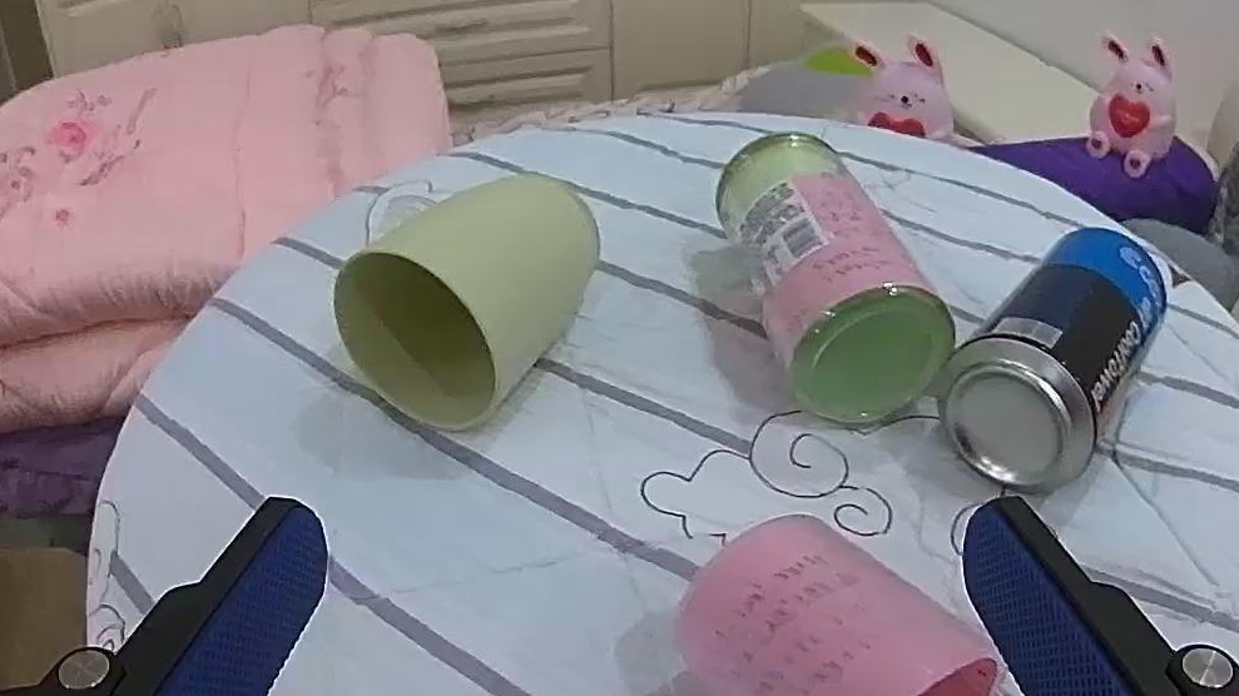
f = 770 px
In a 1x2 grid whose cells are indexed by decreasing x, which cell contains the pink cup seen at (841, 675), column 0 or column 1?
A) column 0
B) column 1
Answer: A)
For the pink cup seen at (841, 675) and the light green cup seen at (506, 252) to be equally far from the camera by moving only the light green cup seen at (506, 252), should the light green cup seen at (506, 252) go toward the camera or away from the camera?
A) away from the camera
B) toward the camera
Answer: B)
After rotating the picture half a turn, is the pink cup seen at (841, 675) on the right or left of the light green cup seen at (506, 252)?
A) right
B) left
Answer: B)
If pixels are streamed from the bottom row upward, does the pink cup seen at (841, 675) arrive before the light green cup seen at (506, 252)?
A) no
B) yes
Answer: B)
A list sorted from nearest to farthest from the camera puts the light green cup seen at (506, 252) before the pink cup seen at (841, 675). Is that order wrong or correct?
A) correct
B) wrong
Answer: B)
